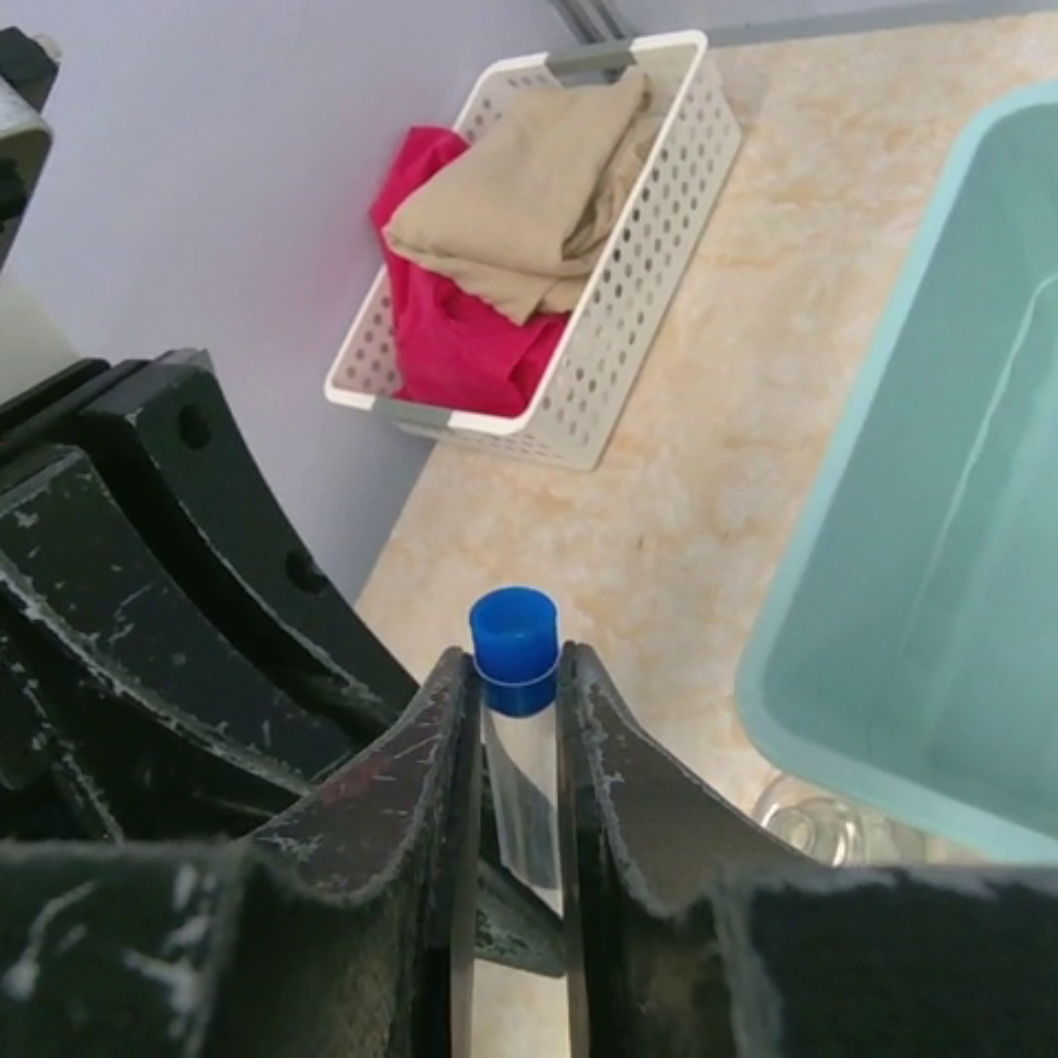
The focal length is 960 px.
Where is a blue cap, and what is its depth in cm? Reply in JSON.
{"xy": [514, 611], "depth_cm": 13.7}
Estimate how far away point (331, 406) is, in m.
0.715
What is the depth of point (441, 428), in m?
0.628
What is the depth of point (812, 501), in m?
0.361
